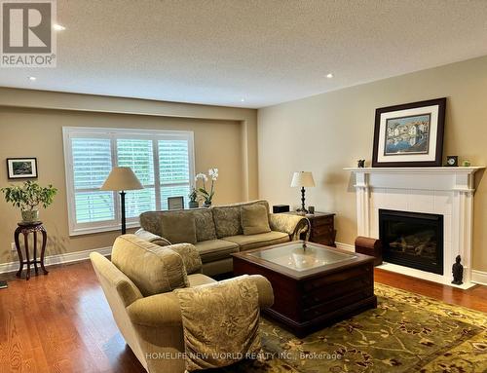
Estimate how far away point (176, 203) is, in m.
5.87
